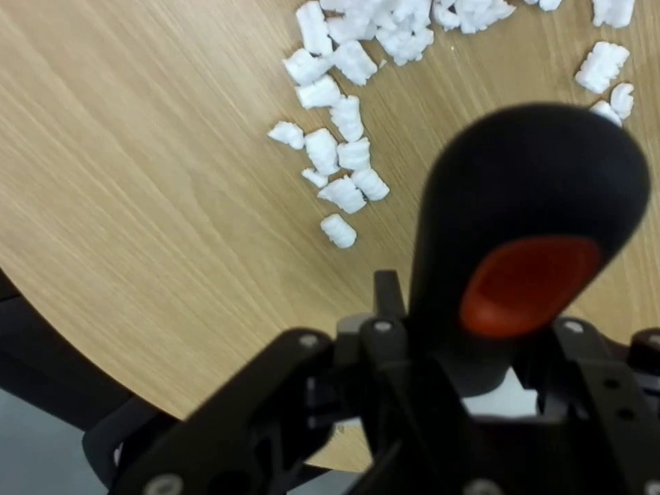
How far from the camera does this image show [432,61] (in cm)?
31.2

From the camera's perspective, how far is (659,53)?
0.325 metres

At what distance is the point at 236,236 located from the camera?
37.0 cm

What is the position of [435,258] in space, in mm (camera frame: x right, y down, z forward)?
(21, 2, 101)

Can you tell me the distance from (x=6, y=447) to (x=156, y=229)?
1323 mm

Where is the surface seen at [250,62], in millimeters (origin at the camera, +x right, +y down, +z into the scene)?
(-46, -109, 300)

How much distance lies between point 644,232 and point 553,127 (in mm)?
410

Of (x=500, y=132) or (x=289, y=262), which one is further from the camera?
(x=289, y=262)

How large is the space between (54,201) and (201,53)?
140 mm

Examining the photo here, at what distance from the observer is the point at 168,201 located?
1.140 feet

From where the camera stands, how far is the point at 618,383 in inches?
3.71

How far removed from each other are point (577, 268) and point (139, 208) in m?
0.312

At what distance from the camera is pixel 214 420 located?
94 mm

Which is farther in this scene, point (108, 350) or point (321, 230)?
point (108, 350)

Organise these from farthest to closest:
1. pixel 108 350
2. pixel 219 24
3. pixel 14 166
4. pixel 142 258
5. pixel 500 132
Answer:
pixel 108 350 → pixel 142 258 → pixel 14 166 → pixel 219 24 → pixel 500 132

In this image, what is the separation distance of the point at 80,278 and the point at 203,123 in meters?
0.153

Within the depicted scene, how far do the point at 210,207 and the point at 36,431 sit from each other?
54.24 inches

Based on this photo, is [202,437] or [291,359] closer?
[202,437]

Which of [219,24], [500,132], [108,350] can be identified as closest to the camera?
[500,132]

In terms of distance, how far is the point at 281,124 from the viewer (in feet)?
1.060

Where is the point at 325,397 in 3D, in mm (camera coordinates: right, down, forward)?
(-1, 35, 118)

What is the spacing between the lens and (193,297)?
0.398 meters

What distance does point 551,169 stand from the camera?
0.077m
